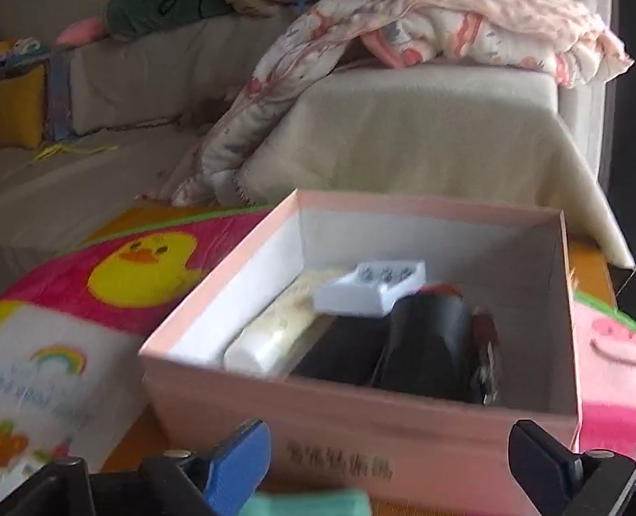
1. In terms of distance from the camera, does pixel (x=369, y=488) exceed pixel (x=14, y=144)? Write 1 for yes and 0 for no.
0
2. Compute the depth difference, pixel (x=356, y=224) minus pixel (x=586, y=380). Measure in centimetres.
roughly 10.7 cm
3. does pixel (x=378, y=411) sit closer to the lens than pixel (x=67, y=371) does
Write 1 for yes and 0 for no.
1
4. pixel (x=353, y=337) further than 13 cm from cam
Write 1 for yes and 0 for no.
1
